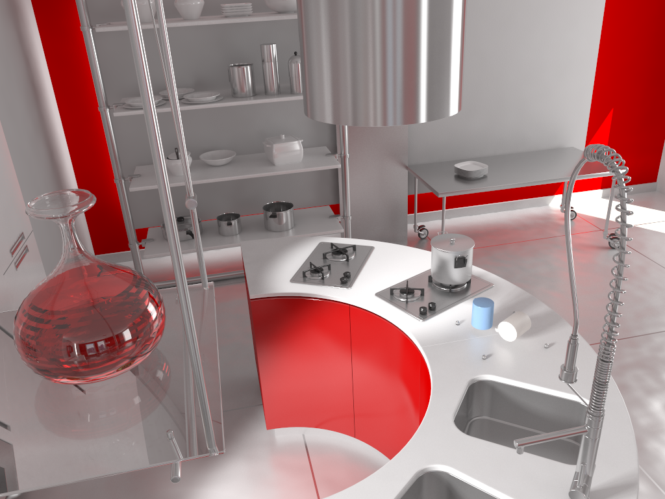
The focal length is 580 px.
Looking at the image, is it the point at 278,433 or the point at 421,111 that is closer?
the point at 421,111

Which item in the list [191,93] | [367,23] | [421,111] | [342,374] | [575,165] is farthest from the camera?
[575,165]

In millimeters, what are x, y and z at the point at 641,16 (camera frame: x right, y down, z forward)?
(2746, -2070, 5121)

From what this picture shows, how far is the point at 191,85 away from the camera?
4268 mm

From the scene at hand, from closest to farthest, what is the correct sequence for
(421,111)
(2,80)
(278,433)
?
1. (421,111)
2. (278,433)
3. (2,80)

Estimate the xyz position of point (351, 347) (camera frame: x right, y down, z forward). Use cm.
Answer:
(8, 44, 261)

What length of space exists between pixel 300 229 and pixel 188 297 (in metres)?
3.79

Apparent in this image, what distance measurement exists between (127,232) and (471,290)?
9.14 ft

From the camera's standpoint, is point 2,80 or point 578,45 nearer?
point 2,80

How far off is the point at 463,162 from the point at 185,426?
4.17m

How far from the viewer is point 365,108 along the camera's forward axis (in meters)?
2.07

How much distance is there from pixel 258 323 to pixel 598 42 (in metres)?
3.94

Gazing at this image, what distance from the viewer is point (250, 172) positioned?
4091 millimetres

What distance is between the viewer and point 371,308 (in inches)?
95.8

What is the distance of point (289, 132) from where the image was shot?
4571mm

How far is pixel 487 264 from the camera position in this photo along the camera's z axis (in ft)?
15.2

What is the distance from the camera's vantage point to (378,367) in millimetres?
2531

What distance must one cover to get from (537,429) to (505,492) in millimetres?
507

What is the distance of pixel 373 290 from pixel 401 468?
103 centimetres

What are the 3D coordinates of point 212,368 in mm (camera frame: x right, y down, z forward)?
(-179, 178, 863)

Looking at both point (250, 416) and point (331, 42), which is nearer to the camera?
point (331, 42)

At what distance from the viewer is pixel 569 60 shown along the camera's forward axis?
4.82 m

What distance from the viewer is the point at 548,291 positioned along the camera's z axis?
420 centimetres
